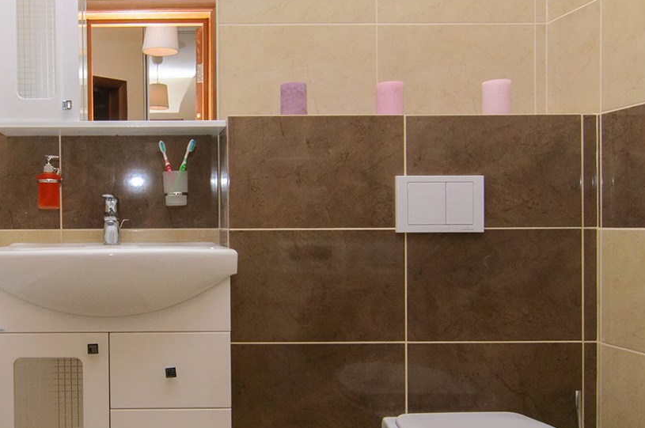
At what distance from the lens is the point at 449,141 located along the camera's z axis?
1.77 m

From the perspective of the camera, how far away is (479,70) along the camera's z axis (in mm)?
2069

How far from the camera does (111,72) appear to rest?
1868 mm

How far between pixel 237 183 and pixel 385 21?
708 mm

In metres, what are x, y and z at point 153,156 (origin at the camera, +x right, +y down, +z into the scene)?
(-0.50, -0.17, 1.93)

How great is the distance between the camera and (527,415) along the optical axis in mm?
1804

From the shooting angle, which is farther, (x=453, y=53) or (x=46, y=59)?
(x=453, y=53)

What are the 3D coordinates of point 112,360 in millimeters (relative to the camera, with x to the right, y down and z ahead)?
(-486, 340, 1504)

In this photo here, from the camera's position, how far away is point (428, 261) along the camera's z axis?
5.79 ft

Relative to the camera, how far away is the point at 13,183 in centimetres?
184

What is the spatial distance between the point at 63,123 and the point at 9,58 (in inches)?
8.9

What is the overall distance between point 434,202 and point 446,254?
0.14 m

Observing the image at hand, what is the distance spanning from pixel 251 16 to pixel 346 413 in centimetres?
113

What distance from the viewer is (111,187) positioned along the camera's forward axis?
190 cm

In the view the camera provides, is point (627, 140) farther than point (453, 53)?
No

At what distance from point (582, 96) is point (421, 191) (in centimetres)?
53

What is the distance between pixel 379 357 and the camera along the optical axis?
5.71 feet

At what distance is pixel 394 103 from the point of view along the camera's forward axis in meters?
1.82

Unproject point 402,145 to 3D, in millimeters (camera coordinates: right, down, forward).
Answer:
(194, -172, 1751)

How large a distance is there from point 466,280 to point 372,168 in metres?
0.37
